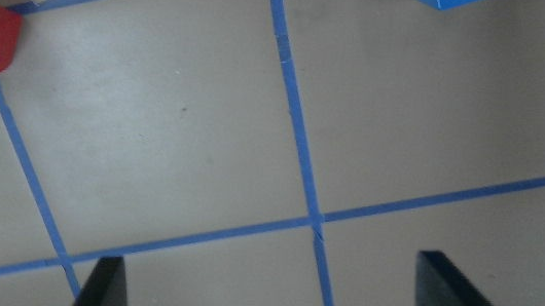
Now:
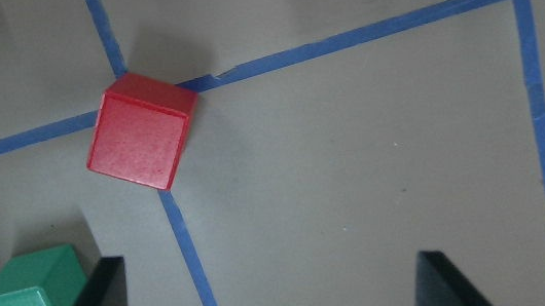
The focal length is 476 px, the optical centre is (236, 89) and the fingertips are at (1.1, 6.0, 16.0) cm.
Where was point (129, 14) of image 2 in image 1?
out of view
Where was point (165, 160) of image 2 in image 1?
out of view
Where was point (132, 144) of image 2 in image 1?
out of view
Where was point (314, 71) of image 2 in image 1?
[113, 7]
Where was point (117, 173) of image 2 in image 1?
out of view
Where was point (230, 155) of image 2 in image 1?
[50, 69]
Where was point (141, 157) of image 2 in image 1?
out of view
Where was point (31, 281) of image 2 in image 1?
out of view
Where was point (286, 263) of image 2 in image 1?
[95, 159]
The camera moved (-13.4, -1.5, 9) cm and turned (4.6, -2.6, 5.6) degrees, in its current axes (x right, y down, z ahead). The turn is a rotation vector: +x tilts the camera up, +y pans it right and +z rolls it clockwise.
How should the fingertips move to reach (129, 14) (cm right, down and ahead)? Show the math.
Same point in image 1: out of view, so can't triangulate
Depth by eye: about 29.3 cm
Right of the camera = (x - centre x) * depth / focal length = (129 - 236) * 29.3 / 476 = -6.6 cm
Down from the camera = (y - centre y) * depth / focal length = (14 - 89) * 29.3 / 476 = -4.6 cm
From the fingertips = (right, down, depth) - fingertips = (-6.6, -4.6, 29.3) - (1.1, 6.0, 16.0) = (-7.7, -10.6, 13.3) cm
Between the fingers? no
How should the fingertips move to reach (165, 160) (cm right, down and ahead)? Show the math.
Same point in image 1: out of view, so can't triangulate
Depth by eye: about 26.4 cm
Right of the camera = (x - centre x) * depth / focal length = (165 - 236) * 26.4 / 476 = -3.9 cm
Down from the camera = (y - centre y) * depth / focal length = (160 - 89) * 26.4 / 476 = 3.9 cm
From the fingertips = (right, down, depth) - fingertips = (-3.9, 3.9, 26.4) - (1.1, 6.0, 16.0) = (-5.0, -2.1, 10.4) cm
Between the fingers? no
